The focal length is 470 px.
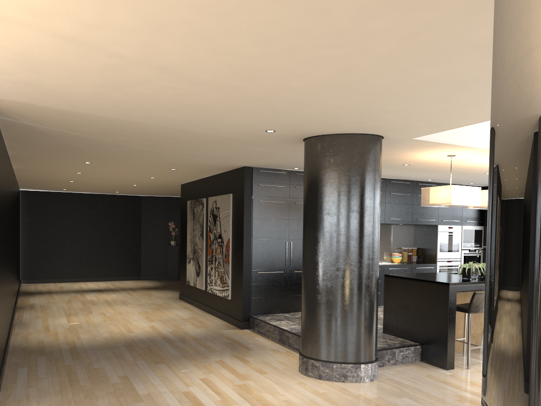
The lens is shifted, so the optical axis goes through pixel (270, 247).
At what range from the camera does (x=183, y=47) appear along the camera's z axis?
9.04ft

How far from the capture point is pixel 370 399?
183 inches

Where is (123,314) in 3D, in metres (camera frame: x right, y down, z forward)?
(-2.84, 1.30, 9.01)

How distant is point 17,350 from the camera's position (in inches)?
248

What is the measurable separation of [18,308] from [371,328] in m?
7.63

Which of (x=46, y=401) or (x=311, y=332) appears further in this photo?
(x=311, y=332)

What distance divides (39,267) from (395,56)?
13450 millimetres

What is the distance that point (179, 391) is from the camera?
480cm

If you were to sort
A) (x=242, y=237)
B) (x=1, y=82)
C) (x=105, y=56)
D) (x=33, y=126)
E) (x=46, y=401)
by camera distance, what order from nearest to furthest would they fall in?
1. (x=105, y=56)
2. (x=1, y=82)
3. (x=46, y=401)
4. (x=33, y=126)
5. (x=242, y=237)

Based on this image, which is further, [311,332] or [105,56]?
[311,332]

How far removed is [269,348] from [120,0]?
5182 millimetres

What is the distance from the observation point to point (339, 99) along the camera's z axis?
3.76 m

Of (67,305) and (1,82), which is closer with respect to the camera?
(1,82)

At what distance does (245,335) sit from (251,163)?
274cm

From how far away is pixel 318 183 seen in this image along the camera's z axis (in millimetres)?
5221

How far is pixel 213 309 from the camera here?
9.06 metres

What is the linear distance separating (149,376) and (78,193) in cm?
1046

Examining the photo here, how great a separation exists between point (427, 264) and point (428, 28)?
778cm

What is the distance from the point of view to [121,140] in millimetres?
5709

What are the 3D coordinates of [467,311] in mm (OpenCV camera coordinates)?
(2454, 788, 5801)

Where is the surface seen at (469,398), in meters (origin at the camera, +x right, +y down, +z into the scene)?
(2.01, 1.53, 4.72)

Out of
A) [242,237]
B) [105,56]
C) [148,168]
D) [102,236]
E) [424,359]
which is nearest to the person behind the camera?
[105,56]

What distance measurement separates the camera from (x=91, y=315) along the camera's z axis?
8.91 meters
